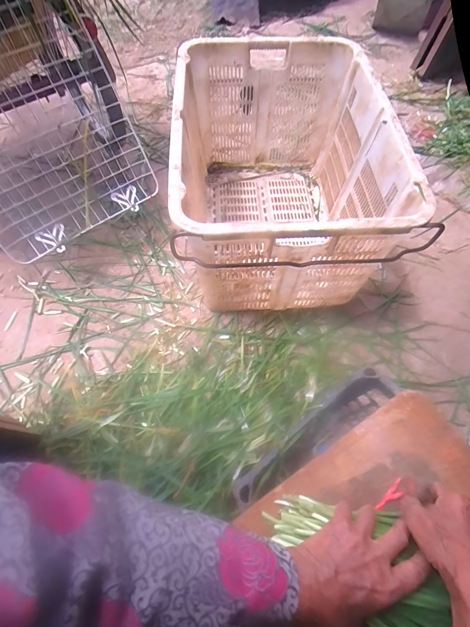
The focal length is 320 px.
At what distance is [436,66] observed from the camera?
1497 mm

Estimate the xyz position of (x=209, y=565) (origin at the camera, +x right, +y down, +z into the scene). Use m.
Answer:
(-0.023, 0.220, 0.282)

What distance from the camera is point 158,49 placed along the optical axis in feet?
5.793

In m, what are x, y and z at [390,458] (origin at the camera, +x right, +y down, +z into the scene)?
(0.222, 0.208, 0.464)

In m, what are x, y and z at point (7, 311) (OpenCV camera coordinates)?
(-0.642, -0.006, 0.908)

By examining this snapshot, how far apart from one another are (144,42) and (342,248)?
6.061ft

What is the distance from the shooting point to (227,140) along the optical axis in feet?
3.753

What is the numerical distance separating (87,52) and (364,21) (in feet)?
6.152

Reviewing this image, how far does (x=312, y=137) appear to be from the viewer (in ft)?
3.772

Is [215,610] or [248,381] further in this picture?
[248,381]

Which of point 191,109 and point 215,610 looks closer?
point 215,610

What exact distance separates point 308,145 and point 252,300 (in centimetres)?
69.3

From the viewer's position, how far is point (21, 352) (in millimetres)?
849

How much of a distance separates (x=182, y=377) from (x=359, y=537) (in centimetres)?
52.5

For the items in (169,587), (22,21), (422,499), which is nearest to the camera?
(169,587)

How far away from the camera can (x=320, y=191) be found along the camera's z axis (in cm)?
113.0

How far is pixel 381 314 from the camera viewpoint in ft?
3.042

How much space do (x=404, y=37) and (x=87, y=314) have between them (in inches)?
85.70

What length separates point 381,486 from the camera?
0.449 m

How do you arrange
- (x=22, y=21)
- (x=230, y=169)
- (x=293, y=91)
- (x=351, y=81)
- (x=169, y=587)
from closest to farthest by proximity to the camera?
(x=169, y=587), (x=22, y=21), (x=351, y=81), (x=293, y=91), (x=230, y=169)

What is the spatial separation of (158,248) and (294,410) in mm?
630

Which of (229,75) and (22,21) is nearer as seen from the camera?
(22,21)

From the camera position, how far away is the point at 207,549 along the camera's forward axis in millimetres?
287
